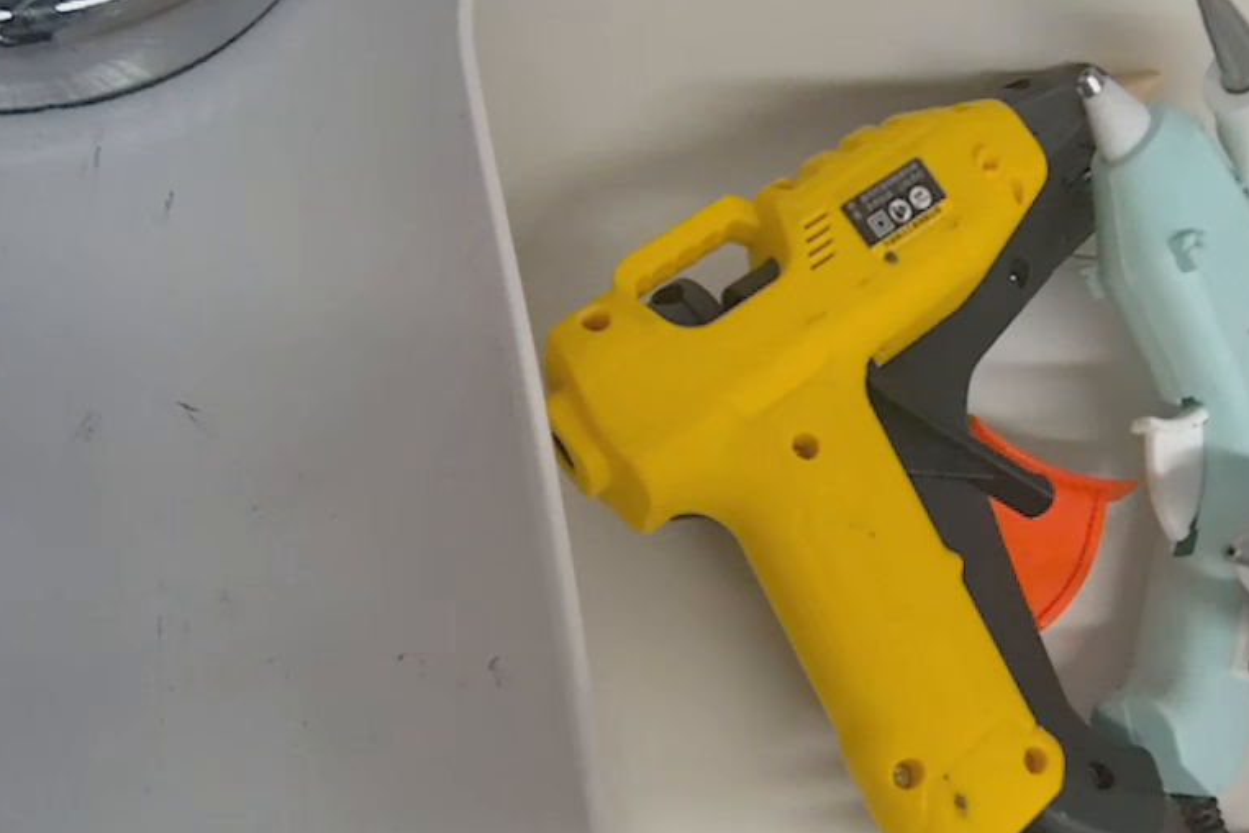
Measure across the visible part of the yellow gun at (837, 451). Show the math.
True size: about 12.0 cm
Endpoints: (806, 165), (880, 827)
Size in pixels = sqrt((880 - 806)^2 + (827 - 165)^2) = 666 px
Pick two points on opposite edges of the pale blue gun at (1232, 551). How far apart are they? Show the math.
True size: about 12.9 cm
Endpoints: (1223, 155), (1238, 773)
Size in pixels = sqrt((1238 - 1223)^2 + (773 - 155)^2) = 618 px
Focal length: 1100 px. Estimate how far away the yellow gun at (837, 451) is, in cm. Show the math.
Depth = focal length * true size / size in pixels = 1100 * 12.0 / 666 = 19.8 cm
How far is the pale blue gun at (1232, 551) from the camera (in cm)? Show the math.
Depth = focal length * true size / size in pixels = 1100 * 12.9 / 618 = 23.0 cm
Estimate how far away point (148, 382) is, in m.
0.222
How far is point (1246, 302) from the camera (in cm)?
24.6
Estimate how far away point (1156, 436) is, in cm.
24.5
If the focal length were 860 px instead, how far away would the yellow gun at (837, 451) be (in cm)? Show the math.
Depth = focal length * true size / size in pixels = 860 * 12.0 / 666 = 15.5 cm
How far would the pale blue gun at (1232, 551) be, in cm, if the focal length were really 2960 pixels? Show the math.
Depth = focal length * true size / size in pixels = 2960 * 12.9 / 618 = 61.8 cm
